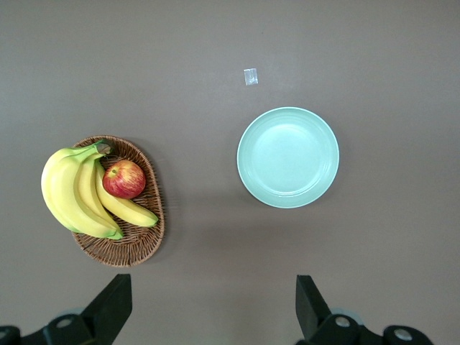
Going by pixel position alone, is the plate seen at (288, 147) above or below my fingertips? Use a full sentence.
In the picture, the plate seen at (288, 147) is above the fingertips.
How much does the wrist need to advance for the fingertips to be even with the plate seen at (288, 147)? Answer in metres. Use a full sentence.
The axial distance from the jaws to the plate seen at (288, 147) is 0.40 metres.
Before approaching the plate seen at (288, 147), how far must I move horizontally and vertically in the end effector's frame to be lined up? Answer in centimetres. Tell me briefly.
You'd move 12 centimetres right and 8 centimetres up.
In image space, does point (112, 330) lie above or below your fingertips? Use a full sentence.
Point (112, 330) appears below the fingertips in the photo.
